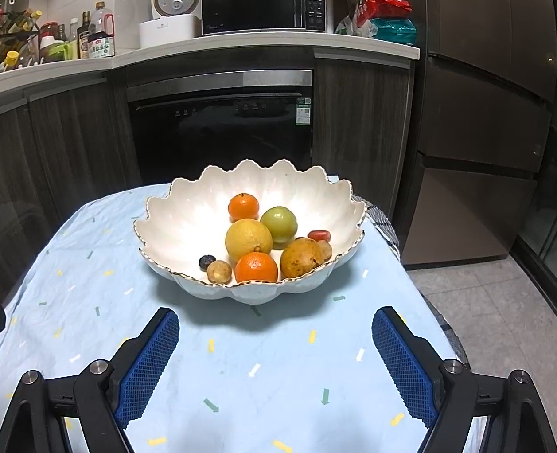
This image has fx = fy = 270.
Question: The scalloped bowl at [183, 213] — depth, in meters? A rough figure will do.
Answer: Maybe 0.39m.

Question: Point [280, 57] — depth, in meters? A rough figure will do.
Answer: Maybe 0.69m.

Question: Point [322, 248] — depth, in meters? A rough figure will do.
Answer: Maybe 0.31m.

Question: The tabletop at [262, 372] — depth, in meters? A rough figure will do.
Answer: Maybe 0.21m.

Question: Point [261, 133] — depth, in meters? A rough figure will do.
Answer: Maybe 0.82m.

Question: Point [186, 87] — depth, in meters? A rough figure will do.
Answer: Maybe 0.72m.

